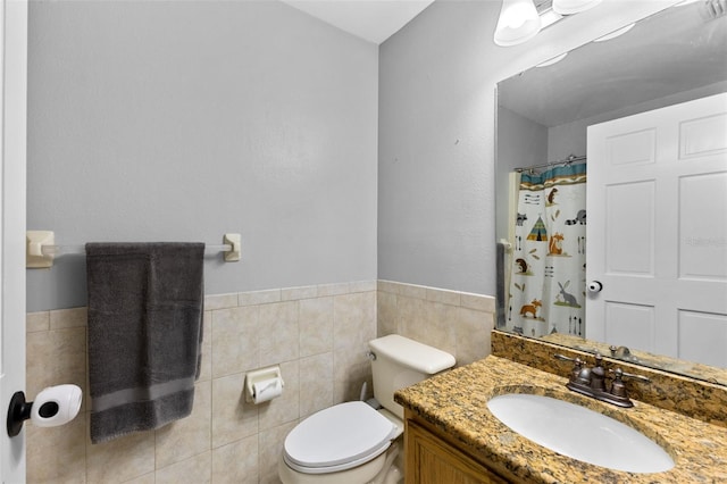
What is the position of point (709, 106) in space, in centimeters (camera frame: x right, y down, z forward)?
(90, -35, 79)

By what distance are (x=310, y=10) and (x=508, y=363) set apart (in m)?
1.86

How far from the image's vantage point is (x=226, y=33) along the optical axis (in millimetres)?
1331

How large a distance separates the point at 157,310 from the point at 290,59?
1281mm

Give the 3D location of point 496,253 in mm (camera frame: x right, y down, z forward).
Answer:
(548, 49, 1245)

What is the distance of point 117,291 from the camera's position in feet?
3.45

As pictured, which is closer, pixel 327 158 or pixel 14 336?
pixel 14 336

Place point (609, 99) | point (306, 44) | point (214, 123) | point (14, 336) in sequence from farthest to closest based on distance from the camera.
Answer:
point (306, 44) > point (214, 123) > point (609, 99) > point (14, 336)

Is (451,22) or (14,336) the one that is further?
(451,22)

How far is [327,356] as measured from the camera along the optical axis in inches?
63.4

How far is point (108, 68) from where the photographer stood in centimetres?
110

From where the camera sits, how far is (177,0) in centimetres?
122

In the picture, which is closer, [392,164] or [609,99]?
[609,99]

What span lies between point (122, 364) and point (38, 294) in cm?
34

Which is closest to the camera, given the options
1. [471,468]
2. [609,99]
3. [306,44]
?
[471,468]

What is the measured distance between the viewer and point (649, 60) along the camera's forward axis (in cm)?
90

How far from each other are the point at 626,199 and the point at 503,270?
46 centimetres

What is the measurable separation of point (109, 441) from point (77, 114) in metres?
1.16

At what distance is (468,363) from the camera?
1327mm

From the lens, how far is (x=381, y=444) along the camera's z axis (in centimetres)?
118

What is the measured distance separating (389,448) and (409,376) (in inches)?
11.2

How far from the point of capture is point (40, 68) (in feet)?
3.25

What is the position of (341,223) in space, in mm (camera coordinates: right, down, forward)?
(-123, -104, 1689)
